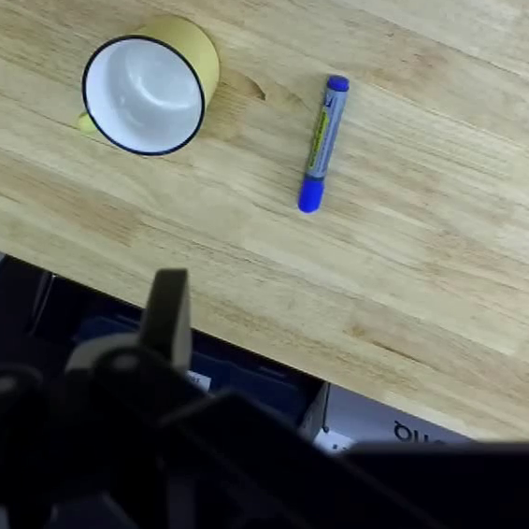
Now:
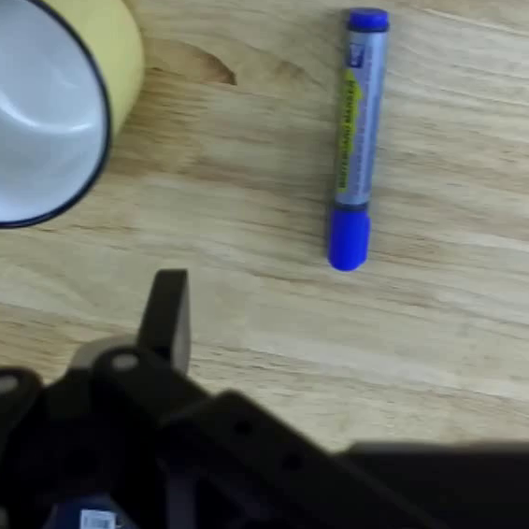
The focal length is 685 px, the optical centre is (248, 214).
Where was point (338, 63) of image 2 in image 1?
[320, 100]
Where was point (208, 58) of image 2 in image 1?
[253, 83]
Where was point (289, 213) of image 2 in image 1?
[281, 174]
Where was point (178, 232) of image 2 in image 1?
[216, 173]
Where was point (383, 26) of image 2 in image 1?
[345, 88]
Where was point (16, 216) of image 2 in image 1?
[146, 149]
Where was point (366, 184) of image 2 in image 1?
[324, 167]
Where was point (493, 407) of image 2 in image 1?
[377, 309]
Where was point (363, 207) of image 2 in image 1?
[321, 179]
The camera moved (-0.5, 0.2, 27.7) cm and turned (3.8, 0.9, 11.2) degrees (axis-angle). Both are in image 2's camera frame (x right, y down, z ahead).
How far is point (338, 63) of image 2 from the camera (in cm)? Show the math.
In image 1: (320, 100)
Lens distortion: small
Corrected for the turn = (320, 100) rotated by (-3.8, -0.9, -11.2) degrees = (290, 135)
Shift in y = 135 − 63 = 72 px
Pixels from centre = 135 − 214 = -79 px
Depth = (focal length × move down − pixels from centre × move ahead) ÷ shift = (685 × 0.2 − (-79) × 27.7) ÷ 72 = (137 − (-2188.3)) ÷ 72 = 2325.3 ÷ 72 = 32.3 cm
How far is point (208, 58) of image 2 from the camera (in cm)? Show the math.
In image 1: (253, 83)
Lens distortion: small
Corrected for the turn = (253, 83) rotated by (-3.8, -0.9, -11.2) degrees = (221, 132)
Shift in y = 132 − 58 = 74 px
Pixels from centre = 132 − 214 = -82 px
Depth = (focal length × move down − pixels from centre × move ahead) ÷ shift = (685 × 0.2 − (-82) × 27.7) ÷ 74 = (137 − (-2271.4)) ÷ 74 = 2408.4 ÷ 74 = 32.5 cm
